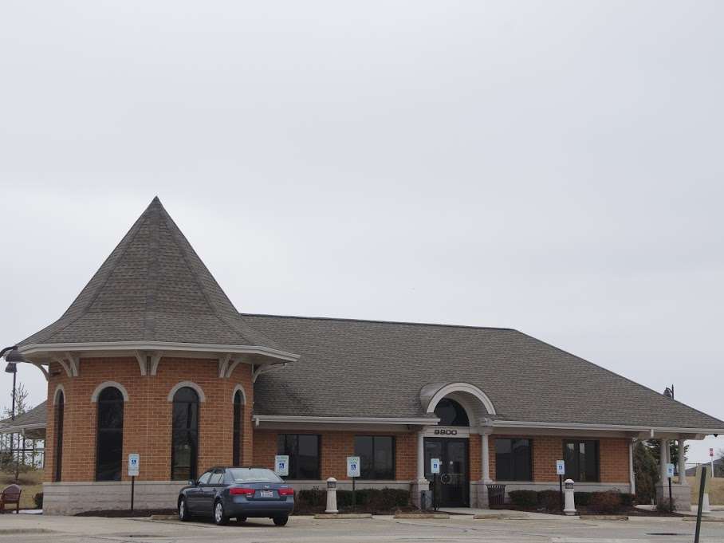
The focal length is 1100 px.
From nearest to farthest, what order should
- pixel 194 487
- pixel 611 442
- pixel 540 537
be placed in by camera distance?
pixel 540 537, pixel 194 487, pixel 611 442

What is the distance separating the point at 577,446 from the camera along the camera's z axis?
37.6 meters

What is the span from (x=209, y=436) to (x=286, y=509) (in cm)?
625

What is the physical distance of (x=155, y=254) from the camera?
31.9 m

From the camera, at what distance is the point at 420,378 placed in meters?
36.6

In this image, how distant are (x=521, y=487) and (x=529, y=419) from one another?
2.45 m

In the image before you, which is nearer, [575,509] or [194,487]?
[194,487]

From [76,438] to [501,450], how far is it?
14.2 meters

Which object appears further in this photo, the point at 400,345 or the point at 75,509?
the point at 400,345

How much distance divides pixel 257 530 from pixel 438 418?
12704mm

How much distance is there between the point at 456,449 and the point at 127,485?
1151cm

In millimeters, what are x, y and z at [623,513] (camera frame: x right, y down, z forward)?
(8062, 7437, 33817)

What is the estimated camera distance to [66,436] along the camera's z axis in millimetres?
29856

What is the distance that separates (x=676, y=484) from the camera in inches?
1508

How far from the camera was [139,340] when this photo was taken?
28475 mm

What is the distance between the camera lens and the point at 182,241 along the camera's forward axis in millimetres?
33289

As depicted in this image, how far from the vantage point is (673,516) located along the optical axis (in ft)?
112

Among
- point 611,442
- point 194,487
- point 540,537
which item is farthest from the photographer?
point 611,442

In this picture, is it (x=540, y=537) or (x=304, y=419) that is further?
(x=304, y=419)

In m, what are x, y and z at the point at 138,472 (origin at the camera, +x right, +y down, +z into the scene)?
(-5.80, 5.21, 28.44)

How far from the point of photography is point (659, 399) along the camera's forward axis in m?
40.0

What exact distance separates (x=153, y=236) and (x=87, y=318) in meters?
3.61

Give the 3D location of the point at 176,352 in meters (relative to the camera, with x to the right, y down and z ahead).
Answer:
(-4.98, 2.19, 29.48)
